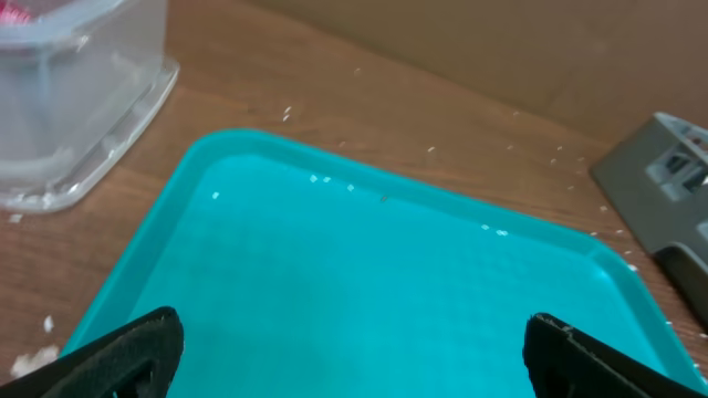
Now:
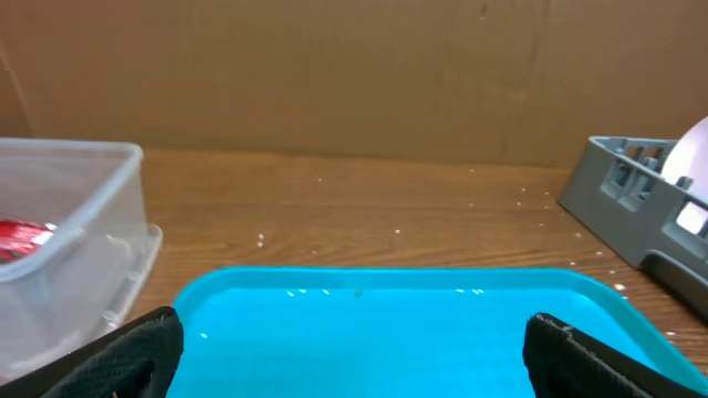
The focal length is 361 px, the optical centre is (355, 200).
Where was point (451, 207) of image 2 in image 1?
[488, 142]
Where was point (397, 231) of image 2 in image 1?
[430, 150]
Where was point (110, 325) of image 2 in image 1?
[110, 156]
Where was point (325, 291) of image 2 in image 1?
[350, 187]
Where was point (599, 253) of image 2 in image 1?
[619, 231]
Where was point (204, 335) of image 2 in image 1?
[214, 195]
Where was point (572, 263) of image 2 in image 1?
[594, 233]
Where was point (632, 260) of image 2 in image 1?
[649, 247]
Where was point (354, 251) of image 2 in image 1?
[384, 156]
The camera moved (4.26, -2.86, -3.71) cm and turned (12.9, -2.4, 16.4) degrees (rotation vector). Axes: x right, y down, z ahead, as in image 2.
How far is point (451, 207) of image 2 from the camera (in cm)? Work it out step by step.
Same point in image 1: (488, 142)
Lens distortion: small
Corrected for the turn = (488, 142) rotated by (-12.9, 2.4, -16.4) degrees = (492, 185)
Parallax in x = 492 - 451 = 41 px
Pixels from centre = 492 - 355 = 137 px
Depth = (focal length × move right - pixels from centre × move ahead) / parallax = (361 × 4.26 - 137 × (-3.71)) / 41 = (1537.86 - (-508.27)) / 41 = 2046.13 / 41 = 49.9 cm
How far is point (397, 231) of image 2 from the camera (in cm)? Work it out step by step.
Same point in image 1: (430, 150)
Lens distortion: small
Corrected for the turn = (430, 150) rotated by (-12.9, 2.4, -16.4) degrees = (439, 209)
Parallax in x = 439 - 397 = 42 px
Pixels from centre = 439 - 355 = 84 px
Depth = (focal length × move right - pixels from centre × move ahead) / parallax = (361 × 4.26 - 84 × (-3.71)) / 42 = (1537.86 - (-311.64)) / 42 = 1849.5 / 42 = 44.0 cm
